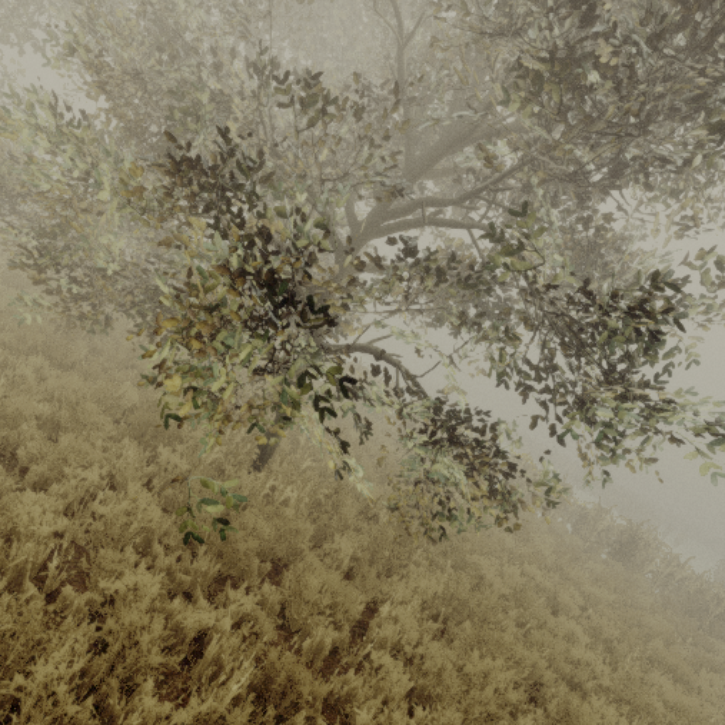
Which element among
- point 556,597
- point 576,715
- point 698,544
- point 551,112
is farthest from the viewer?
point 698,544

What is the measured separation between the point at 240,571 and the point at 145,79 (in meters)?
6.82

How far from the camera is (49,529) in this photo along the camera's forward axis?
3.71 m

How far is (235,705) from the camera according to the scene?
11.4ft

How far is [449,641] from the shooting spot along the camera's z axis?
19.2 feet

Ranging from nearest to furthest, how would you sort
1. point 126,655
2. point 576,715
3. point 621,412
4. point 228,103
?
point 126,655
point 621,412
point 576,715
point 228,103

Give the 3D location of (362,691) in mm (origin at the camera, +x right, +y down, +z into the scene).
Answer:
(1, 3056, 4153)

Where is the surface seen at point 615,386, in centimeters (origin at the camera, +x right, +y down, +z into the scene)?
(230, 23, 414)

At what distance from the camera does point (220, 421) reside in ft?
11.5

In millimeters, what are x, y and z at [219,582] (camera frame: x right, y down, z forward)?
(-1546, 2389, 4889)

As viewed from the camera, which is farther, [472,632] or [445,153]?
[445,153]

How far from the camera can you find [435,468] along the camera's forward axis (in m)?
5.63

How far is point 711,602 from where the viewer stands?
13403 millimetres

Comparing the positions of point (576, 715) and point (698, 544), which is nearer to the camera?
point (576, 715)

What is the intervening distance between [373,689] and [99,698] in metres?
2.45

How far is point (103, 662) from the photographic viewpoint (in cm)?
300

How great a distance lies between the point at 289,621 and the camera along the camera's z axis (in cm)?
473

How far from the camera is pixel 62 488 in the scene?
183 inches

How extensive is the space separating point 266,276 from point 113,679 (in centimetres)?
291

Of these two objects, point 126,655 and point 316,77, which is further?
point 316,77

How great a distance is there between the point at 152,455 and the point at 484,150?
5854 millimetres
